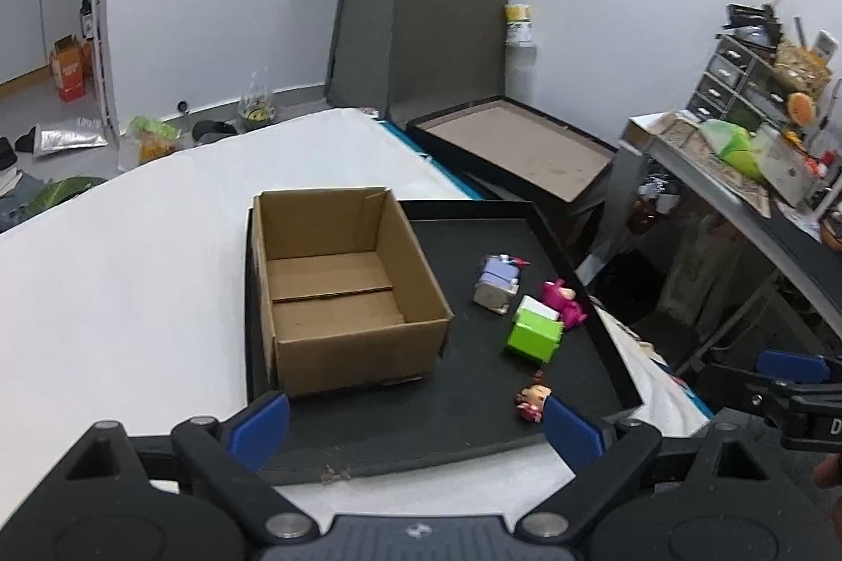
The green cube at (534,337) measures 5.4 cm across.
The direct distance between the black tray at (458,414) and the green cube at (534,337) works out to 11.9 cm.
